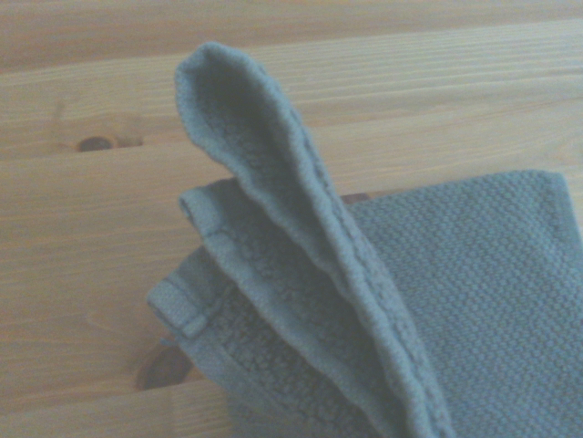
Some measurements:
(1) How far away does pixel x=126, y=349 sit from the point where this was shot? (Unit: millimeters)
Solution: 300 mm or so.
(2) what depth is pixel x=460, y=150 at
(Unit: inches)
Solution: That's 13.9 in.
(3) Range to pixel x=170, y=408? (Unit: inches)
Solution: Looks like 11.6 in.
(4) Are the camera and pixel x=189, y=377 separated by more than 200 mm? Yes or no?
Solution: Yes.
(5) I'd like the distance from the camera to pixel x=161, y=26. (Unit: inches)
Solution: I'd estimate 13.8 in.
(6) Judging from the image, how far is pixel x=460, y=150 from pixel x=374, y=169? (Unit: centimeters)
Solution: Around 5.8 cm.
